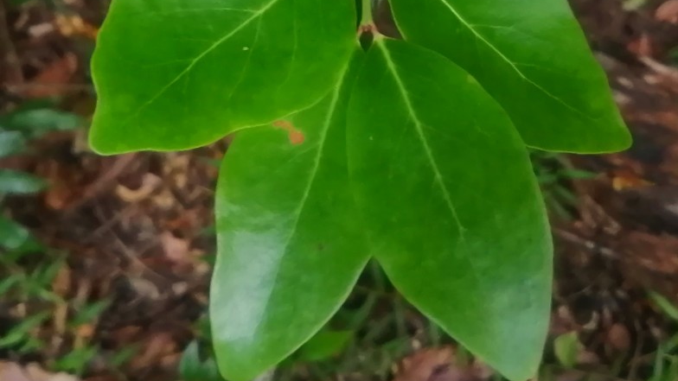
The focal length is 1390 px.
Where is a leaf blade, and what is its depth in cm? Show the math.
Position in the image: (450, 203)
Endpoints: (381, 41), (528, 377)
Apparent span = sqrt((528 - 381)^2 + (377 - 41)^2) = 367 px
True span: about 8.5 cm
Depth = focal length * true span / apparent span = 1390 * 8.5 / 367 = 32.2 cm
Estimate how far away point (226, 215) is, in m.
0.340
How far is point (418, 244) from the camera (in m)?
0.325
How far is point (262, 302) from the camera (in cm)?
33.7
